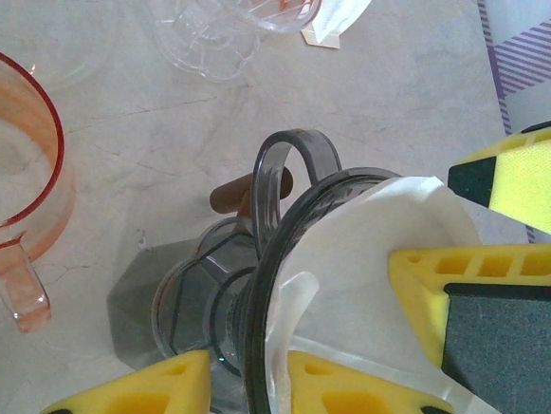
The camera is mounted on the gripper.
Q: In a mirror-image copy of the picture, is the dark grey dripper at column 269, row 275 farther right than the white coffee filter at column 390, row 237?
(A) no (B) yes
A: B
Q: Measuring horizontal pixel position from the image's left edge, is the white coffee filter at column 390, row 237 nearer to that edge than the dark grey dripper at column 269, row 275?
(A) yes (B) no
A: B
